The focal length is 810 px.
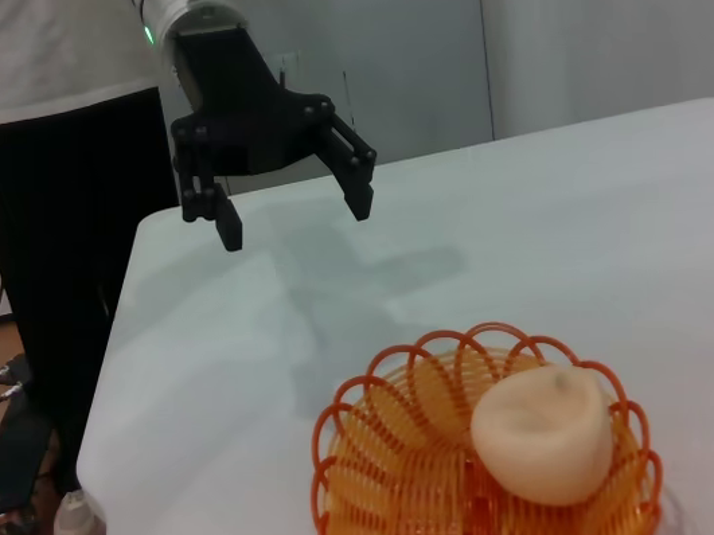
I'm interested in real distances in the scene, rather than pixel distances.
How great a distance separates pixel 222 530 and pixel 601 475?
0.589 ft

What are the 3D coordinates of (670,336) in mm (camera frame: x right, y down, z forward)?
(183, 40, 485)

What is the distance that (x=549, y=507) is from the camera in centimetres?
34.4

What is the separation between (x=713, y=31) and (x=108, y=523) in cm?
85.8

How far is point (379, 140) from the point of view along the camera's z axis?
1975mm

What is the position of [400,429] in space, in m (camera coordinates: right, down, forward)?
(0.020, 0.077, 0.387)

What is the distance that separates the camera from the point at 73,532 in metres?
1.38

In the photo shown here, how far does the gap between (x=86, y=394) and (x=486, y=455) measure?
122.0cm

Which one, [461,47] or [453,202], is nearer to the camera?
[453,202]

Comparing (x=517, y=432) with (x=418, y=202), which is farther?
(x=418, y=202)

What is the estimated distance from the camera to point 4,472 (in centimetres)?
145.4

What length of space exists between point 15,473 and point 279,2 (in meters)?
1.10

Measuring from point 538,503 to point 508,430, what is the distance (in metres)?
0.03

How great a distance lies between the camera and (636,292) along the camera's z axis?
53.3 cm

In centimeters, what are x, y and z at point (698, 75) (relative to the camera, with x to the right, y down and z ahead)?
(41.6, -23.4, 101.0)

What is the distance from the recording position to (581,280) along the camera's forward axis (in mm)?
554

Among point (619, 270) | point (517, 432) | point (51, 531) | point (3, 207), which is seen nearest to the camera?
point (517, 432)

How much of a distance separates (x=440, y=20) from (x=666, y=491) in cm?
158.1

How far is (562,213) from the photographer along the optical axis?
2.138 ft

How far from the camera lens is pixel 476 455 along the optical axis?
1.227 feet

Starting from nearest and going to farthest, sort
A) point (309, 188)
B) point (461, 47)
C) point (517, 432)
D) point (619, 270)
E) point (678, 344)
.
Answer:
point (517, 432) < point (678, 344) < point (619, 270) < point (309, 188) < point (461, 47)

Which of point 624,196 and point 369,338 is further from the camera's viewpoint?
point 624,196

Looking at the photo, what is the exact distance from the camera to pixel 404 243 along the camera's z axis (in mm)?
643
